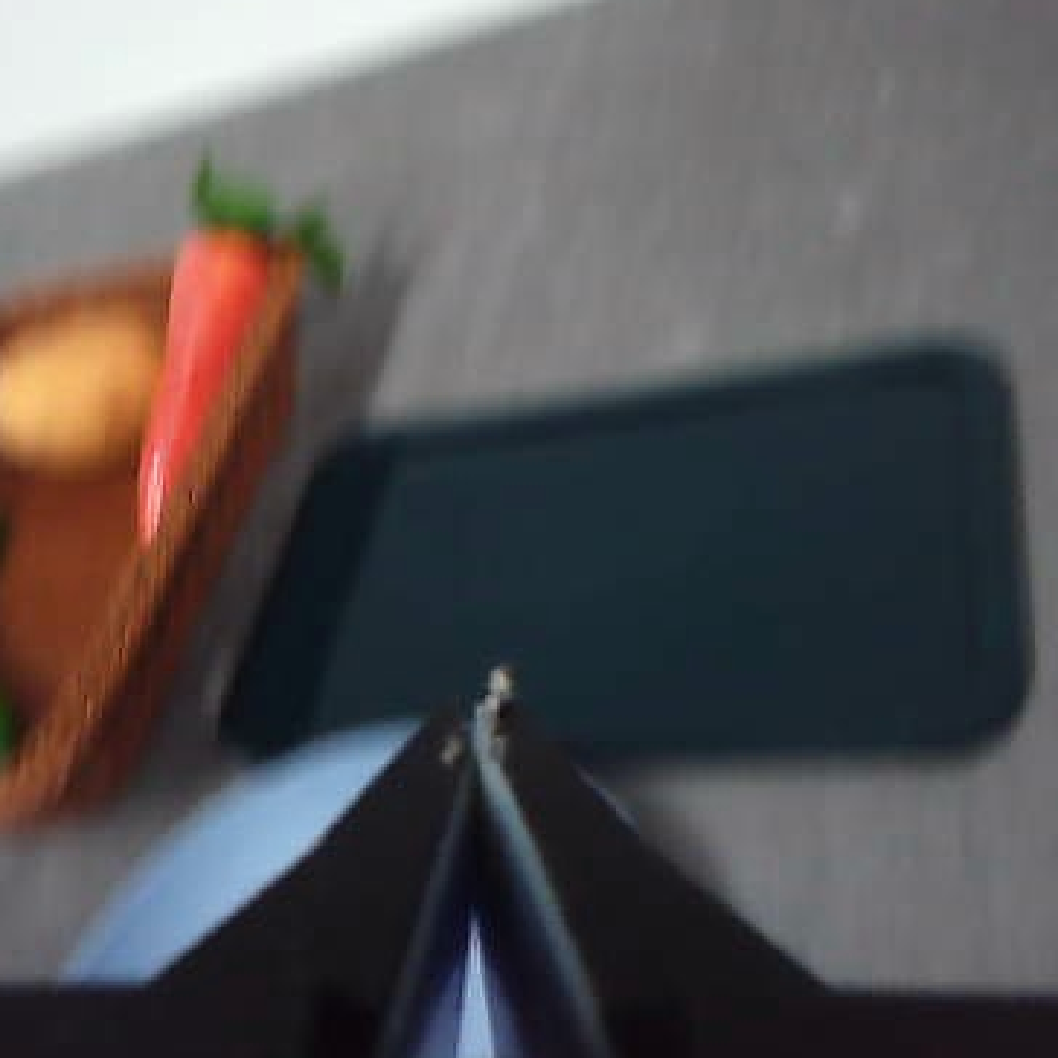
Prompt: Where in the image do you see any tray, and how far from the camera (in metres)?
Response: (687, 550), 0.43 m

